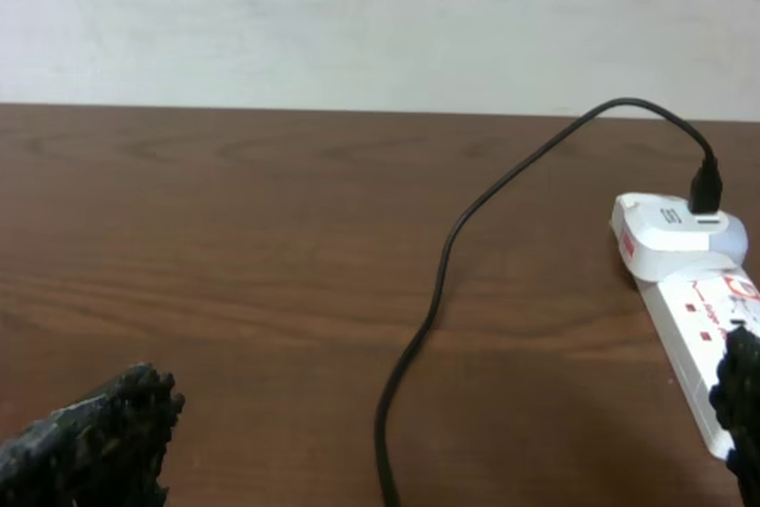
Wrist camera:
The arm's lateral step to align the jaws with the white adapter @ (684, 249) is 15.2 cm right.
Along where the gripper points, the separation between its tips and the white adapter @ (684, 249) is 21.0 cm.
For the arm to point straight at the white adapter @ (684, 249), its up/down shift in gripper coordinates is 9.0 cm down.
